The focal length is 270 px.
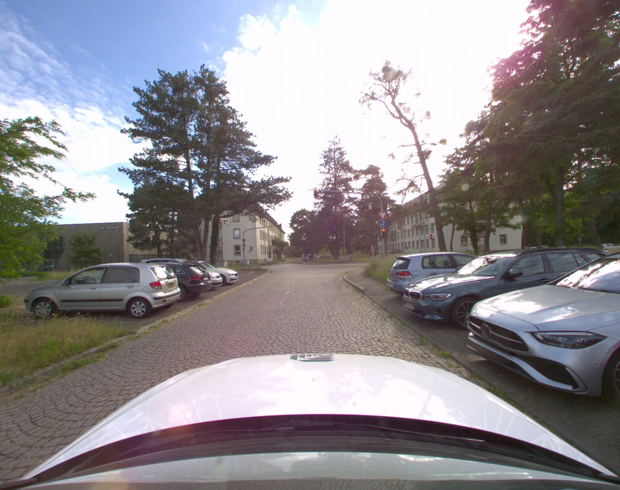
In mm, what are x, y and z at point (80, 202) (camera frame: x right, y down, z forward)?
(-8216, -1490, 9472)

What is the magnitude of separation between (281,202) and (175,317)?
83.9ft

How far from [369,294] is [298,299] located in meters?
2.65

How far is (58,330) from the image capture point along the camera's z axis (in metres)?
4.97

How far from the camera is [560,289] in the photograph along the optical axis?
138 inches

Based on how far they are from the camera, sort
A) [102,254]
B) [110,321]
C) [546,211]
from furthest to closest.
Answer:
[102,254] > [546,211] > [110,321]

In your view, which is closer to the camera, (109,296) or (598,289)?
(598,289)

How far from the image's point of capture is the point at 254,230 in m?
56.3

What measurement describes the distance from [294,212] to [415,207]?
143ft

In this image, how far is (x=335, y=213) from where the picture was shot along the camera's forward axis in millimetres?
49313

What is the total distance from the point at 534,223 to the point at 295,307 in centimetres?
2333

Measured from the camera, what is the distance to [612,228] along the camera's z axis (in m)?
76.7

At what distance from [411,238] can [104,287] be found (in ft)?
251

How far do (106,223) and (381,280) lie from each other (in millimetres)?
64078

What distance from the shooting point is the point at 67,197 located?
9080 mm

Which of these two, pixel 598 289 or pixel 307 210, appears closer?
pixel 598 289

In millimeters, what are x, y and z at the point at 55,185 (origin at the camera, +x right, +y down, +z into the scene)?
(-8705, -2009, 9072)

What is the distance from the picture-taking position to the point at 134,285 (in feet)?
23.4

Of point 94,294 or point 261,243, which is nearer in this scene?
point 94,294

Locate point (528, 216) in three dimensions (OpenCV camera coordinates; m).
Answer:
(17.71, -2.24, 21.71)

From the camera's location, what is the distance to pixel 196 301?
392 inches

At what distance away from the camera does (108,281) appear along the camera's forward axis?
7.16m

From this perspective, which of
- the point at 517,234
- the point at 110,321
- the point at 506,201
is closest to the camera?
the point at 110,321
